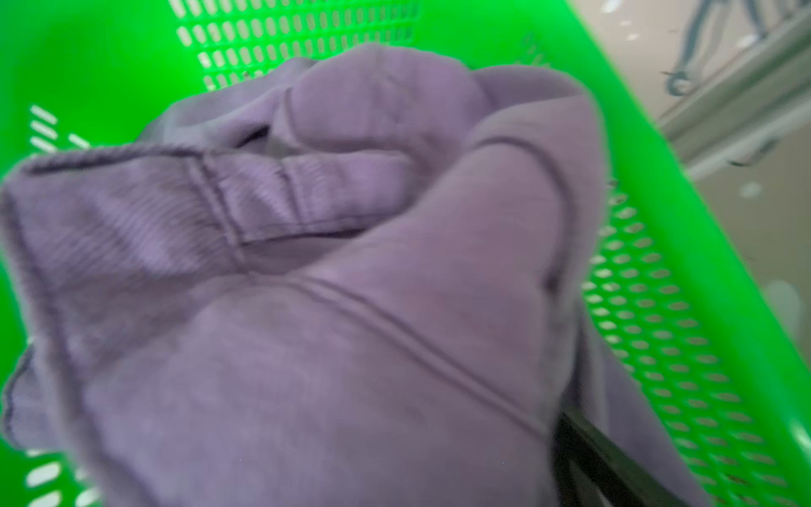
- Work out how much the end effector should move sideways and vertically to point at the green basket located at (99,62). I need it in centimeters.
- left: 13.9 centimetres / up: 10.2 centimetres
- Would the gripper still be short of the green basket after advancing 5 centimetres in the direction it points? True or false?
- true
